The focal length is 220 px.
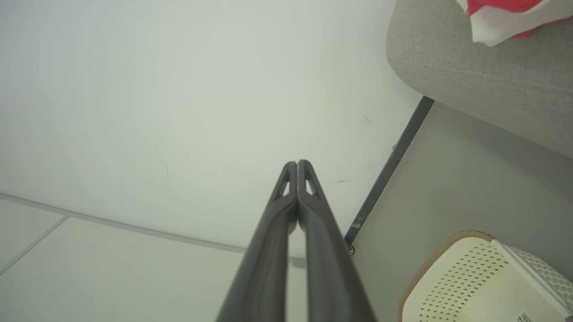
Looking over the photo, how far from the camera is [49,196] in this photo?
0.975 meters

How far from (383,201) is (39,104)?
136.2cm

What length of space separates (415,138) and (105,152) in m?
1.204

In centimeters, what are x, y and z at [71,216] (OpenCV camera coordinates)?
(-99.1, 18.8, 99.5)

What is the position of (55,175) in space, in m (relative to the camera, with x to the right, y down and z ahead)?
(-0.983, -0.005, 0.911)

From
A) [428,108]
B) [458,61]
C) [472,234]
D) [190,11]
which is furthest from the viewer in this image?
[428,108]

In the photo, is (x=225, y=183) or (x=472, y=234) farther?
(x=225, y=183)

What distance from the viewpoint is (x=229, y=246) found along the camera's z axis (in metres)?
1.149

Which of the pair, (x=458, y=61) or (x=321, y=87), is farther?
(x=321, y=87)

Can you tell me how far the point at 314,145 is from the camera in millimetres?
852

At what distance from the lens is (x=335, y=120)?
0.802 m

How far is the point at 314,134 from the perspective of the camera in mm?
828

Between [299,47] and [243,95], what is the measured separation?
23.6 centimetres

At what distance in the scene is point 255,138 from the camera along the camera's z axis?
2.747 feet

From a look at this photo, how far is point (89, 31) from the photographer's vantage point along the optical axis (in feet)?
2.098

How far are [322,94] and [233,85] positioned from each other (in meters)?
0.300

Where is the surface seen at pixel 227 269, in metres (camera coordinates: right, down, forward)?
(-0.272, 0.437, 1.040)

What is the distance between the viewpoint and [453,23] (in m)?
0.266

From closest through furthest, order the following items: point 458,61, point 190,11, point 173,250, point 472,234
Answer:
point 458,61 < point 472,234 < point 190,11 < point 173,250

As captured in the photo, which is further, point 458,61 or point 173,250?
point 173,250

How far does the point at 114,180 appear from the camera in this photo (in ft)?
3.044

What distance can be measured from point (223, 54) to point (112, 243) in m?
0.922

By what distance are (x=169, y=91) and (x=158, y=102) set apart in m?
0.060
